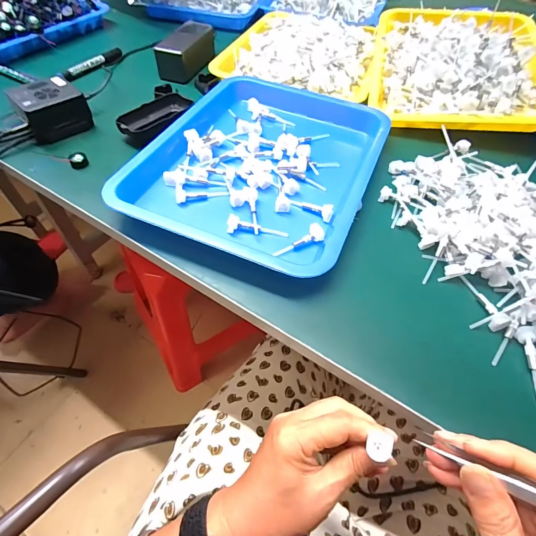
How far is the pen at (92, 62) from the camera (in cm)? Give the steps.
Edge pixels: (63, 77), (122, 52)
Physical size across the view ≈ 11.5 cm
Apparent size = sqrt((122 - 63)^2 + (77 - 52)^2) = 64 px
Focal length ≈ 340 px
Distance = focal length * physical size / apparent size = 340 * 11.5 / 64 = 61.1 cm
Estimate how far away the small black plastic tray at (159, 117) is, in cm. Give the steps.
Edge pixels: (125, 141), (179, 94)
Physical size across the view ≈ 10.4 cm
Apparent size = sqrt((179 - 125)^2 + (141 - 94)^2) = 72 px
Distance = focal length * physical size / apparent size = 340 * 10.4 / 72 = 49.1 cm
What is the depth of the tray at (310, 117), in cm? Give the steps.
Edge pixels: (112, 175), (337, 260)
Physical size across the view ≈ 30.9 cm
Apparent size = sqrt((337 - 112)^2 + (260 - 175)^2) = 241 px
Distance = focal length * physical size / apparent size = 340 * 30.9 / 241 = 43.6 cm
